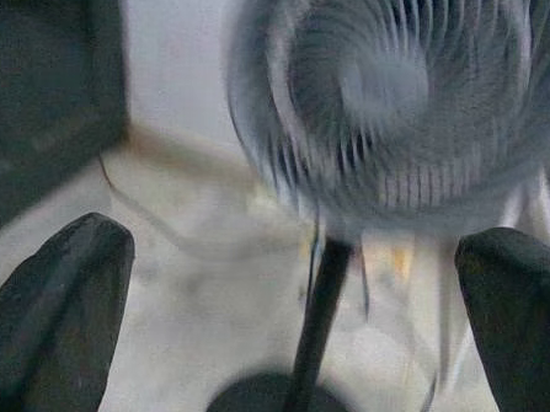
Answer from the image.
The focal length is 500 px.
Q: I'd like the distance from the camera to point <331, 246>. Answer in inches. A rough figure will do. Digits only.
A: 23
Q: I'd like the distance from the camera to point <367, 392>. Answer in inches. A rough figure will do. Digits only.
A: 35
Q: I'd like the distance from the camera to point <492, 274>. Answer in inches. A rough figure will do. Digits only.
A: 3
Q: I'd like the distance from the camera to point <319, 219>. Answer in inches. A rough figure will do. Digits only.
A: 17
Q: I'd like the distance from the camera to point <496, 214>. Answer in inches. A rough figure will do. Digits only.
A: 15
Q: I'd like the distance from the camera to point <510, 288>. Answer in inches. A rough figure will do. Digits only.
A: 3
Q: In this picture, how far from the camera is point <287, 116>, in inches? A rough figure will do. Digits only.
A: 17
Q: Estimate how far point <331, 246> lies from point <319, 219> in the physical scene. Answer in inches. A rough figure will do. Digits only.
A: 6
